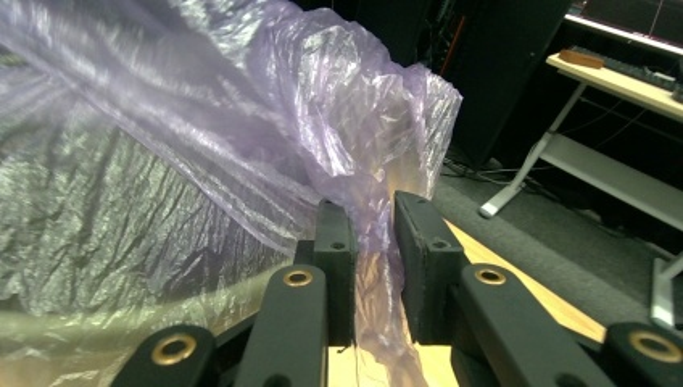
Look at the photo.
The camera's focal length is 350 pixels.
I need to know which is nearer the camera, the spot at pixel 385,145 or the spot at pixel 466,320. -> spot at pixel 466,320
What distance is the spot at pixel 580,41 from the camera at (m)? Just the number. -> 1.47
What is the depth value of the spot at pixel 566,242 (m)? Just the number. -> 1.68
Tell me which of the spot at pixel 521,153 and the spot at pixel 371,123 sits nearer to the lens. -> spot at pixel 371,123
Can you measure the spot at pixel 538,112 to the spot at pixel 580,41 (m)? Just the number. -> 0.35
For the log: distance between the spot at pixel 371,123 and the spot at pixel 566,242 (m)? Just the number. -> 1.91
So how far away from us is the spot at pixel 538,112 in this picture (m)? Just the number. -> 1.71
